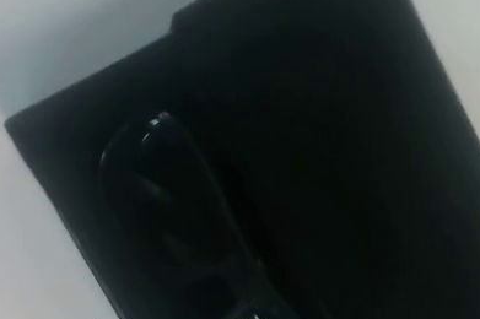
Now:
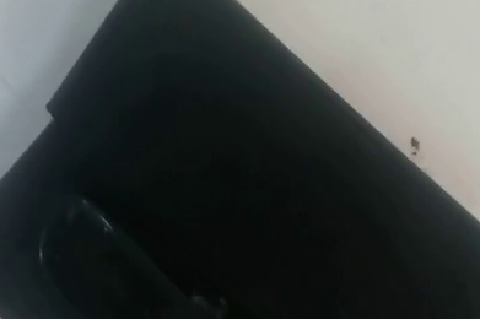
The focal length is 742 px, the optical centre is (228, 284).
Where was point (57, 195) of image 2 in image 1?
[145, 107]
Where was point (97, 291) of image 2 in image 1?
[156, 213]
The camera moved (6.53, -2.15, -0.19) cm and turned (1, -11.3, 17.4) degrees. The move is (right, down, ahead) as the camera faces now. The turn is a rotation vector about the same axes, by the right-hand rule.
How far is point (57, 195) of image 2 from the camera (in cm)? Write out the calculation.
Match in image 1: (145, 107)
Lens distortion: small
With the camera's turn undone = (145, 107) rotated by (-1, 11.3, -17.4) degrees = (243, 133)
Disparity in x = 243 - 57 = 186 px
Pixels from centre = 243 - 228 = 15 px
Depth = (focal length * move right - pixels from centre * move ahead) / disparity = (742 * 6.53 - 15 * (-0.19)) / 186 = (4845.26 - (-2.85)) / 186 = 4848.11 / 186 = 26.1 cm
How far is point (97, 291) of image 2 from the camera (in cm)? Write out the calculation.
Match in image 1: (156, 213)
Lens distortion: small
With the camera's turn undone = (156, 213) rotated by (-1, 11.3, -17.4) degrees = (285, 229)
Disparity in x = 285 - 97 = 188 px
Pixels from centre = 285 - 228 = 57 px
Depth = (focal length * move right - pixels from centre * move ahead) / disparity = (742 * 6.53 - 57 * (-0.19)) / 188 = (4845.26 - (-10.83)) / 188 = 4856.09 / 188 = 25.8 cm
